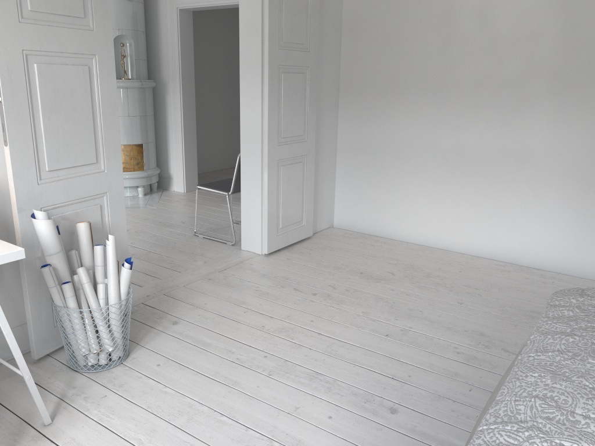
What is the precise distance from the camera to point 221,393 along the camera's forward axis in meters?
2.35

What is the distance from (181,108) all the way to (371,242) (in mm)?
2992

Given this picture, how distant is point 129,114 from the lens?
229 inches

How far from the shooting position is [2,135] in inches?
94.0

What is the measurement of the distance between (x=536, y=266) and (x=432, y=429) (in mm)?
2402

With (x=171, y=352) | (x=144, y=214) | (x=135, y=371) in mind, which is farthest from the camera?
(x=144, y=214)

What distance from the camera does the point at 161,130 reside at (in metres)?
6.39

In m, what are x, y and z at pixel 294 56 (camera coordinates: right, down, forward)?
(-0.02, -1.28, 4.01)

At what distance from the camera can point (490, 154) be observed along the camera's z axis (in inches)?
161

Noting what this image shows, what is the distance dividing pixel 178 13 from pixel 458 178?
3718 millimetres

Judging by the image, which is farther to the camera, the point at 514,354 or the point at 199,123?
the point at 199,123

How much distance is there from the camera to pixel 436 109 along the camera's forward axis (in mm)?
4274

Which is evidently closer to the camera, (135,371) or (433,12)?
(135,371)

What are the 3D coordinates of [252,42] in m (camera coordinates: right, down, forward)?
(-0.33, -1.32, 3.82)

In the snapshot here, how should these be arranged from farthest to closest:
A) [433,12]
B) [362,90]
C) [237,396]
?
[362,90], [433,12], [237,396]

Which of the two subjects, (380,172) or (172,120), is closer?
(380,172)

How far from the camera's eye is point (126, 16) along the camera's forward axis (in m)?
5.60

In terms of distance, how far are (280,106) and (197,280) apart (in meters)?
1.46

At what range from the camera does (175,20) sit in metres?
5.88

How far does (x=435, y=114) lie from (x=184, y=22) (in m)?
3.27

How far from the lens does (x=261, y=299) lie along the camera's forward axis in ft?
11.0

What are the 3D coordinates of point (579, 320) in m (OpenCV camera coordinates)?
(0.98, 0.35, 1.80)

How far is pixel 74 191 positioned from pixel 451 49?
3.04m
